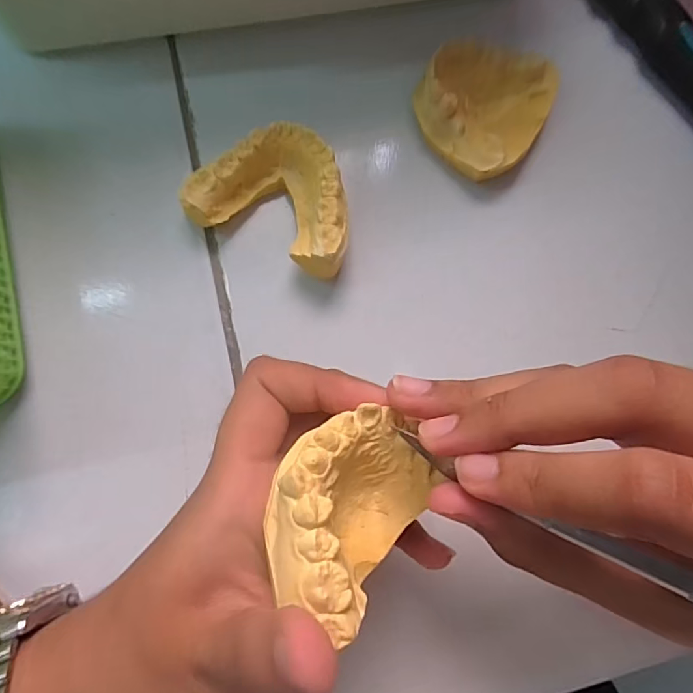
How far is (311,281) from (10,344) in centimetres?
12.1

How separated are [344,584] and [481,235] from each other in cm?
17.4

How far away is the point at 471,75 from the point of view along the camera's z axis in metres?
0.234

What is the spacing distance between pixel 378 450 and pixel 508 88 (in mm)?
190

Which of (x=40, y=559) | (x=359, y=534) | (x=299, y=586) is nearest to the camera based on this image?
(x=299, y=586)

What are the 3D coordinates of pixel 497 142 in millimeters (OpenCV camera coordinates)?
(68, -91, 224)

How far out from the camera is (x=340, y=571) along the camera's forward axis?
0.117 m

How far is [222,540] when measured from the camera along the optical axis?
13.1 cm

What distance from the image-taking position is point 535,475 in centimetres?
10.8

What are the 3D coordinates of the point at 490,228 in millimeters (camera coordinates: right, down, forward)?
(68, -56, 237)

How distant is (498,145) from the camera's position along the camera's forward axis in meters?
0.224

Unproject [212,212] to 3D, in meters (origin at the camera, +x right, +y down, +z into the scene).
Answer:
(-0.056, -0.056, 0.209)

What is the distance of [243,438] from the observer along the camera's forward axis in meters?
0.141

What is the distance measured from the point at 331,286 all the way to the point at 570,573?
143mm

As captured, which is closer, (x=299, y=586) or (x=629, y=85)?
(x=299, y=586)

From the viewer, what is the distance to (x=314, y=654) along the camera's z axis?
8.7 centimetres

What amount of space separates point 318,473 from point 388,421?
0.026 metres

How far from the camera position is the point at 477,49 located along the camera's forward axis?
23.2cm

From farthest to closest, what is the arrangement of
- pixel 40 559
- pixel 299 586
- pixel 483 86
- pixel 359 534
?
pixel 483 86 → pixel 40 559 → pixel 359 534 → pixel 299 586

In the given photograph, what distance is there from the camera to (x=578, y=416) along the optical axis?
108 mm

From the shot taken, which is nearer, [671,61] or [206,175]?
[206,175]

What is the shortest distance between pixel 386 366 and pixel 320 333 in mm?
33

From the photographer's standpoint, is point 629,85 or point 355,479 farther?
point 629,85
